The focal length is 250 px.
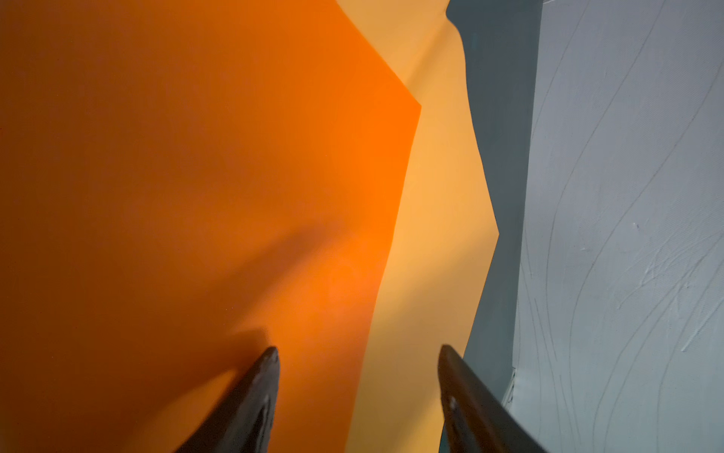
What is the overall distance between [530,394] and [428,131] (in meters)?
0.660

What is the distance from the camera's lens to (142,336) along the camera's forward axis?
0.072m

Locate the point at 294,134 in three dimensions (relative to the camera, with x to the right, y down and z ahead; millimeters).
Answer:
(-25, -30, 97)

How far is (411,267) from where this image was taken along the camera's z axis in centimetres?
17.5

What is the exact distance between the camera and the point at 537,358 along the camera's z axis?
1.762 ft

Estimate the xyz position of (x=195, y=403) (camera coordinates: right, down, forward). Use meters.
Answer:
(-0.055, 0.058, 0.085)

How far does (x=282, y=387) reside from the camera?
11.0 cm

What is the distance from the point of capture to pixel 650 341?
0.427 metres

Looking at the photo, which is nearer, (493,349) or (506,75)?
(506,75)

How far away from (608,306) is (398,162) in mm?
551

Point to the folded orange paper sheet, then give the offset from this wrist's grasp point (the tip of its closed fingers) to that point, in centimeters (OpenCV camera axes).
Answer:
(196, 176), offset (-4.9, -6.3, -1.7)

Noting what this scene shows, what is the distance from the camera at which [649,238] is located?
406 millimetres

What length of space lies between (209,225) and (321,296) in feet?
0.195

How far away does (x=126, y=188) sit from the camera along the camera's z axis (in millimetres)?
66

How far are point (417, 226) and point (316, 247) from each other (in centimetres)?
8.2

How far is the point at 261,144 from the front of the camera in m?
0.089

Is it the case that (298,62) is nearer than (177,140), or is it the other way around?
(177,140)

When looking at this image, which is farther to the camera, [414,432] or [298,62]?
[414,432]
